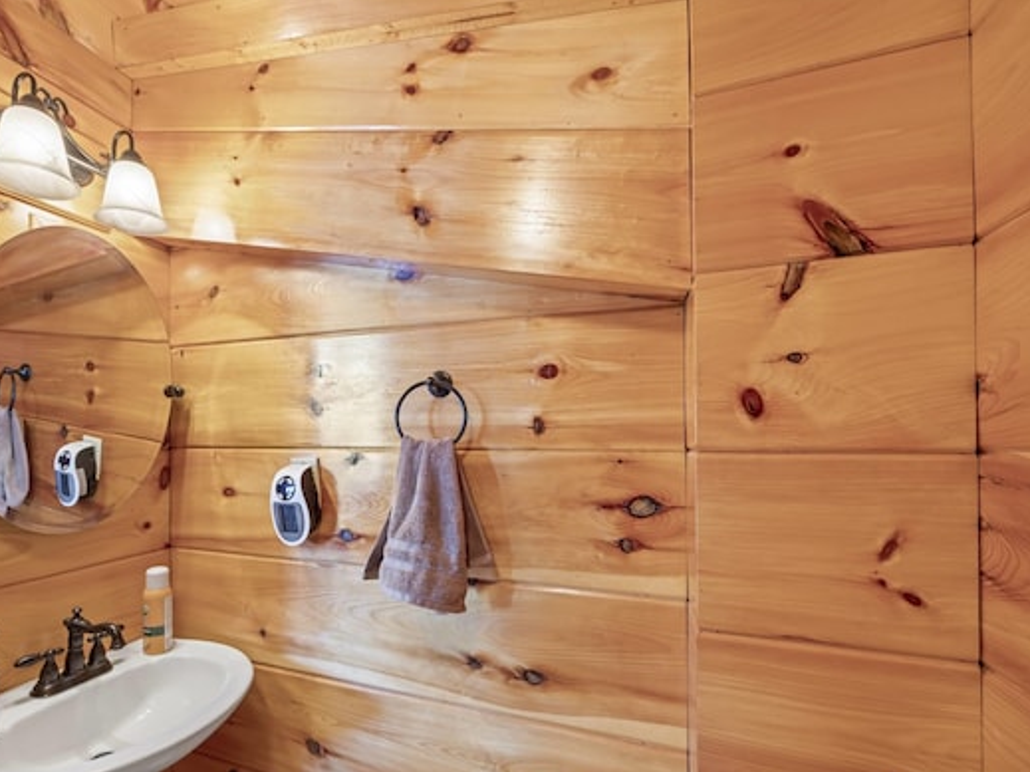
Query: which of the point at <350, 126> and the point at <772, 695> does the camera see from farther away
Result: The point at <350, 126>.
Query: what depth is the gray hand towel at pixel <429, 532> at
No need to be exact.
Result: ~42 inches.
Query: How far does the gray hand towel at pixel <429, 532> sit from the round mirror at pixel <54, 382>? No need to be exact.
Result: ~32 inches.
Query: which is nearer, the round mirror at pixel <54, 382> or the point at <675, 489>
Result: The point at <675, 489>.
